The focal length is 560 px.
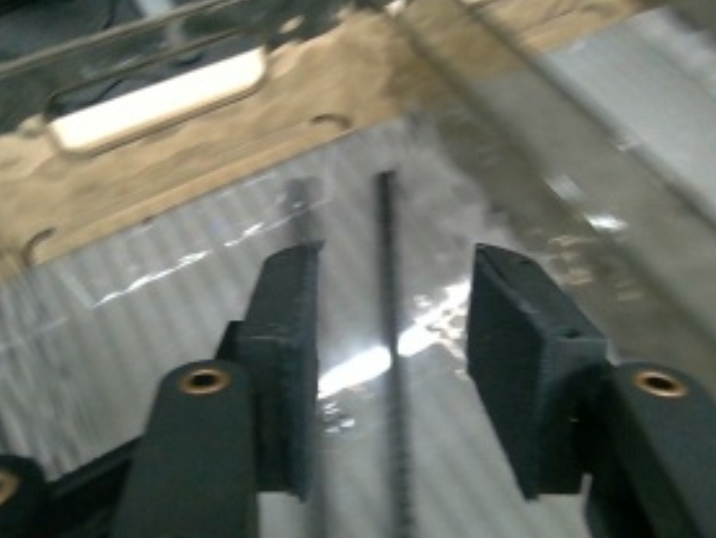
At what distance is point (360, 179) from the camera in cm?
24.5

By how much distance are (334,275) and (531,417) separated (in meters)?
0.15

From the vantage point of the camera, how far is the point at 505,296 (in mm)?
87

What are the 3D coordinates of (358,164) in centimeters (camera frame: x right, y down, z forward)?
(0.0, -4.7, 24.9)

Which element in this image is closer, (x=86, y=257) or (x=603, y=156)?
(x=603, y=156)

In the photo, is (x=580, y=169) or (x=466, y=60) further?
(x=466, y=60)

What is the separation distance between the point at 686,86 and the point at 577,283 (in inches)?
7.40

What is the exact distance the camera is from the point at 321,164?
0.25m

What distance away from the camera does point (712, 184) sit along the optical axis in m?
0.26

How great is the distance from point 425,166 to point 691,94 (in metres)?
0.17

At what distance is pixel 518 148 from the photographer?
6.62 inches

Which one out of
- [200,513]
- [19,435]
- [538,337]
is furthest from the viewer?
[19,435]

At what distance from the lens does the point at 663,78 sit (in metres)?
0.29

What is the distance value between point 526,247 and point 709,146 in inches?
6.04

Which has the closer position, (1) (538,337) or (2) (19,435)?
(1) (538,337)

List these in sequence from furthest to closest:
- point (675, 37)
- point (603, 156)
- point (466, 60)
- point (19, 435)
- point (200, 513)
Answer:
point (675, 37)
point (466, 60)
point (603, 156)
point (19, 435)
point (200, 513)

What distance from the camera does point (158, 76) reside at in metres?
0.22

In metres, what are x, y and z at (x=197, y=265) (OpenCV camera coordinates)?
(-0.064, -0.002, 0.223)

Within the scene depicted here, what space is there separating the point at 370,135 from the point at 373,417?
0.12 metres

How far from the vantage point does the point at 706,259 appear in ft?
0.53

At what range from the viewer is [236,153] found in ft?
0.80

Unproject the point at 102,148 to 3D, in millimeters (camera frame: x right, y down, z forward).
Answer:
(-99, -47, 213)

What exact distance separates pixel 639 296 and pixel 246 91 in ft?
0.54
